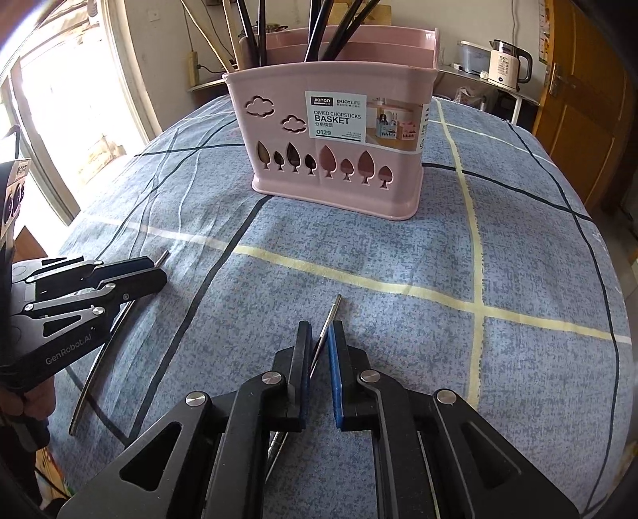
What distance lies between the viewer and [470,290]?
130mm

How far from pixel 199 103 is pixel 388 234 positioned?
5.139ft

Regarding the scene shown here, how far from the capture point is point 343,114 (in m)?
0.126

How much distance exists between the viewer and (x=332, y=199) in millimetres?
183

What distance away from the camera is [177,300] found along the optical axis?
5.73 inches

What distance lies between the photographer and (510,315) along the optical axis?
0.375 feet

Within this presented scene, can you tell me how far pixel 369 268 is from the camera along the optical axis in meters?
0.148

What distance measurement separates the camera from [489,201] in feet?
0.572

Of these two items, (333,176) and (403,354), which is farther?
(333,176)

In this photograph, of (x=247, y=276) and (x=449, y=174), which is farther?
(x=449, y=174)

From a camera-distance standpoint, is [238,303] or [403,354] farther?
[238,303]

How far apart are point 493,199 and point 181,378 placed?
276mm

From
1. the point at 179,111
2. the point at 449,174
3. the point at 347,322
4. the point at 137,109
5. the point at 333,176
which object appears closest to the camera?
the point at 347,322

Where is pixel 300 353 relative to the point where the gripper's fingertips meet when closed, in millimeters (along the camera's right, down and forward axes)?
(-8, -3, -37)

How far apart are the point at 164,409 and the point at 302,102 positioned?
202 mm

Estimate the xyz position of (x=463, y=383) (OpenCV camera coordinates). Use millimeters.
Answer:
(75, 59, 99)

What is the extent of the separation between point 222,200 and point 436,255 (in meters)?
0.178

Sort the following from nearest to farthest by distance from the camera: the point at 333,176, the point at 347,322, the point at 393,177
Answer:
the point at 347,322 < the point at 393,177 < the point at 333,176

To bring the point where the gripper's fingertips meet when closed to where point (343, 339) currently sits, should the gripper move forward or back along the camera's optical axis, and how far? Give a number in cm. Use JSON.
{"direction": "back", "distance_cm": 2.5}

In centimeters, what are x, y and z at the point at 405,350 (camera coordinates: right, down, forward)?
(4.5, 4.2, 11.5)

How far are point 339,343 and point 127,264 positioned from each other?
161 millimetres

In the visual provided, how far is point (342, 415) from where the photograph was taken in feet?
0.217

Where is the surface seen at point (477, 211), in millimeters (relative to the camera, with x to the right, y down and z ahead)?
(133, -47, 168)

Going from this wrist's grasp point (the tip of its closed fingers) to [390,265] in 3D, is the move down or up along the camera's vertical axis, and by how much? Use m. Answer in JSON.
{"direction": "up", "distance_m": 0.038}

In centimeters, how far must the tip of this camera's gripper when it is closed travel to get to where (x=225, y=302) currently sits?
6.1

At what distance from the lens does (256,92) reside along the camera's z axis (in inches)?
5.18

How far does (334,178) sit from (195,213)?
12.4 centimetres
